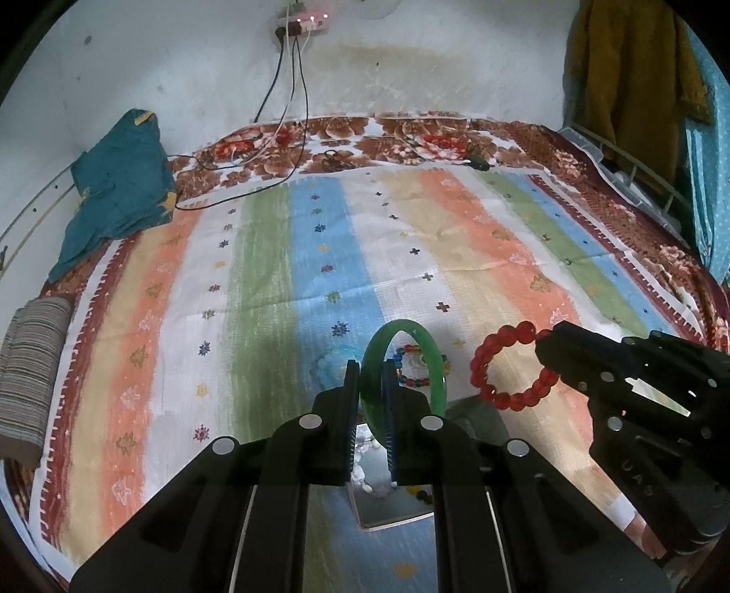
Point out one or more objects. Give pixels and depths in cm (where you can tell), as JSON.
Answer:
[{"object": "smooth green glassy bangle", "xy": [404, 365]}, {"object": "open box", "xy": [388, 507], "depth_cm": 21.1}, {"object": "striped bedsheet", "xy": [256, 283], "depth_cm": 40.6}]

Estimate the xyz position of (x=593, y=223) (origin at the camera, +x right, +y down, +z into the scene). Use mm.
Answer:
(626, -217, 580)

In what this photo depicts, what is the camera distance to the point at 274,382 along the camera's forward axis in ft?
0.989

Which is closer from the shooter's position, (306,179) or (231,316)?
(231,316)

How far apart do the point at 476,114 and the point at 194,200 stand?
103.1cm

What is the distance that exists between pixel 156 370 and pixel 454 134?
1.007 m

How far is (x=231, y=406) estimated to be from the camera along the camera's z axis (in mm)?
274

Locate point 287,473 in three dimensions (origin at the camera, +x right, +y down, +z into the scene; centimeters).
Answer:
(-1.9, 4.0, 5.4)

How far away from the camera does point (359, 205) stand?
55.0cm

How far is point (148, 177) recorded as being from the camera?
0.561 metres

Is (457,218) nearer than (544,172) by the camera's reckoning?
Yes

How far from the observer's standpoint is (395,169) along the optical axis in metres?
0.676

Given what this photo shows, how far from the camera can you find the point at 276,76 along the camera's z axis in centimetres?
65.2

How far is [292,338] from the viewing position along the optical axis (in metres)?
0.344

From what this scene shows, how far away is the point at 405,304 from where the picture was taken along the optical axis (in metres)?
0.378

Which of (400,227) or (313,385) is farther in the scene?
(400,227)

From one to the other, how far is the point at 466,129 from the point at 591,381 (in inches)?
40.03

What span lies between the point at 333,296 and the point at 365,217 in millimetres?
202
